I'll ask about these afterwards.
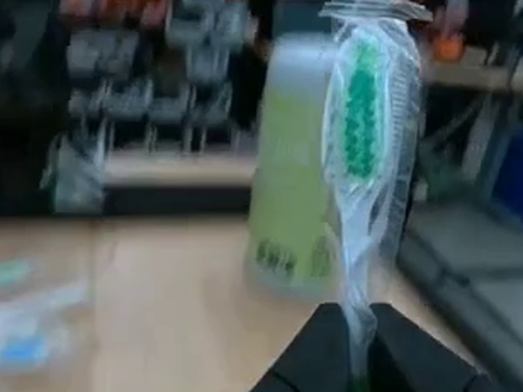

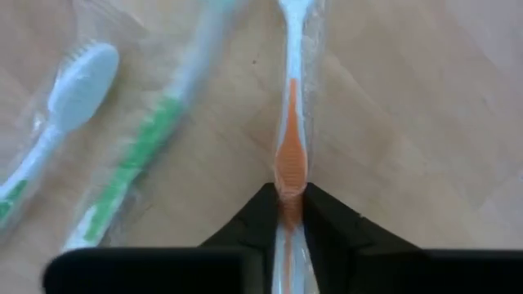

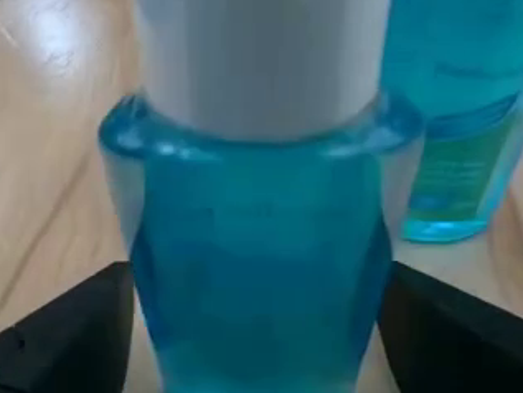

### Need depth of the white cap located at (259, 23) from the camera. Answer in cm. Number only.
5.1

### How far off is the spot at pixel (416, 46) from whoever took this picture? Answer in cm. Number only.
9.9

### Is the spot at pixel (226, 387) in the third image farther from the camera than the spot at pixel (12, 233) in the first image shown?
No

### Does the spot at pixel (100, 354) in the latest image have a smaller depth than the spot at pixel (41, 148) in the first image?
Yes

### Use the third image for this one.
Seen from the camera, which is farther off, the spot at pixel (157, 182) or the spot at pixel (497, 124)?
spot at pixel (497, 124)

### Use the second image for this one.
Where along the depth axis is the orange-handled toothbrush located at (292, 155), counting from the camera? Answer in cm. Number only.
10.2

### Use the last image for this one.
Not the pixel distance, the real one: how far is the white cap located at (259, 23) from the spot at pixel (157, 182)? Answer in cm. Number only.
2.2

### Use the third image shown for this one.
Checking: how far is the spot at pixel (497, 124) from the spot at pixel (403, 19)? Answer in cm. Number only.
2.9

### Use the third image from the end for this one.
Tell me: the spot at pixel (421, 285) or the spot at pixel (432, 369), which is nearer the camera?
spot at pixel (432, 369)

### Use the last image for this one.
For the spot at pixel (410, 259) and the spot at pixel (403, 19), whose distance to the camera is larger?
spot at pixel (410, 259)

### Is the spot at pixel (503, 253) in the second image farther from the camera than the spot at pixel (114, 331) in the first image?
No

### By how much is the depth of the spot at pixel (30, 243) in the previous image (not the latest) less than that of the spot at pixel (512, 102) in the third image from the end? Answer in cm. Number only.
275.3

